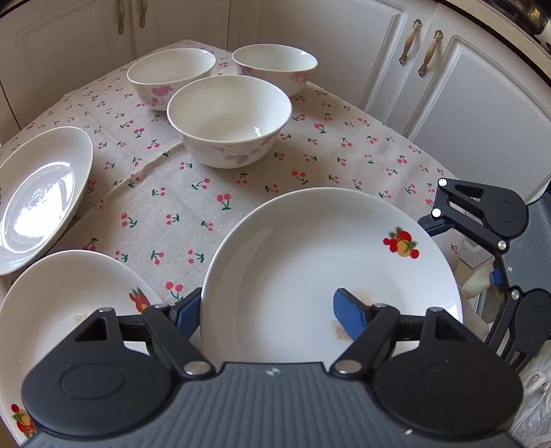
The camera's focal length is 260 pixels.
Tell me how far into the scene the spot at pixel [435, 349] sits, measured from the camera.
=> 6.1 centimeters
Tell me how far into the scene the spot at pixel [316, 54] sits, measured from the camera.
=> 62.6 centimeters
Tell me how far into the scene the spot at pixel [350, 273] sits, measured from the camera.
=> 16.6 centimeters
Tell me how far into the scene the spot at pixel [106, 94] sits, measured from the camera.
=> 28.7 centimeters
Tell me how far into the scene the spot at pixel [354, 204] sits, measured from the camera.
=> 16.3 centimeters
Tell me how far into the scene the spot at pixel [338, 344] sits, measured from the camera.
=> 14.1 centimeters
